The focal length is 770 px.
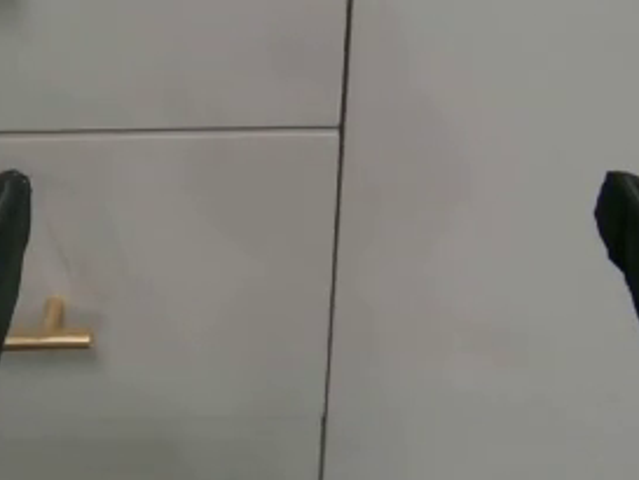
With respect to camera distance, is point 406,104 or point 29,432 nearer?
point 406,104

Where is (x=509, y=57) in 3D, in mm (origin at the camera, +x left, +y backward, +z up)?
(-82, -336, 80)

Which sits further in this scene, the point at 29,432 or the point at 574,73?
the point at 29,432

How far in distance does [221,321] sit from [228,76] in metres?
0.16

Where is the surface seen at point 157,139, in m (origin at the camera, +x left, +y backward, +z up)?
(0.074, -0.341, 0.046)

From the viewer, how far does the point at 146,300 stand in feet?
1.36

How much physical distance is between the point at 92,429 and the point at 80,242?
16.8 centimetres

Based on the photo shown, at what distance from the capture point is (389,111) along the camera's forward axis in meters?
0.35

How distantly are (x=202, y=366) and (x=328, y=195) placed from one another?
147 mm

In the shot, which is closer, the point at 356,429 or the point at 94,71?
the point at 94,71

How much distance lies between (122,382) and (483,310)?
0.22 metres

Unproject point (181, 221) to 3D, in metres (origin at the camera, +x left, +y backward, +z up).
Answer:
(0.069, -0.377, 0.009)

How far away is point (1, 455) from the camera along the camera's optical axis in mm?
505

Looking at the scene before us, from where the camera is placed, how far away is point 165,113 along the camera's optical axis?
0.33 meters

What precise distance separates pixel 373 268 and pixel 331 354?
0.07 meters

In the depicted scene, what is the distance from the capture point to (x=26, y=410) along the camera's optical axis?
472mm

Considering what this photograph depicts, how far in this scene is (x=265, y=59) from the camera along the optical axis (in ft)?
1.05

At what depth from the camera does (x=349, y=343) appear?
462mm

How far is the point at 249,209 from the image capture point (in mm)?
378

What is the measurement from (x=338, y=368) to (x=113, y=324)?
14.1 centimetres

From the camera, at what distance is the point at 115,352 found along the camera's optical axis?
440mm
